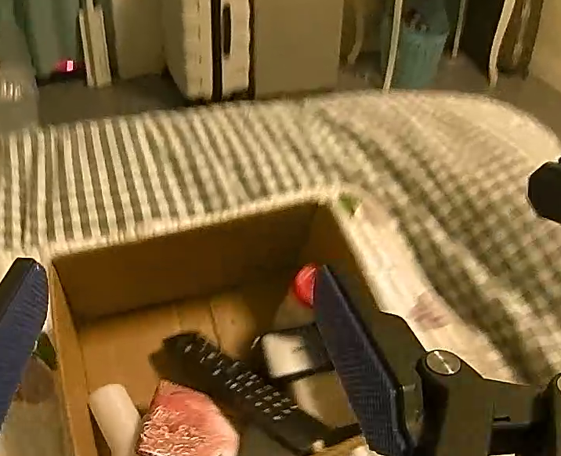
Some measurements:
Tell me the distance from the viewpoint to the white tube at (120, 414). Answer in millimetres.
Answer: around 331 mm
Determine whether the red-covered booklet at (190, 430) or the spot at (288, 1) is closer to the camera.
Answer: the red-covered booklet at (190, 430)
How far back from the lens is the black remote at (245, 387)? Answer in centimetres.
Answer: around 36 cm
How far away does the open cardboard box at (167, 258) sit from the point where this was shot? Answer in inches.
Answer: around 14 in
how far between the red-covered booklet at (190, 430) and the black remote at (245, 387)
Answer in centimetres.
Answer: around 5 cm
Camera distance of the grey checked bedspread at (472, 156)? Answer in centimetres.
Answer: around 53 cm
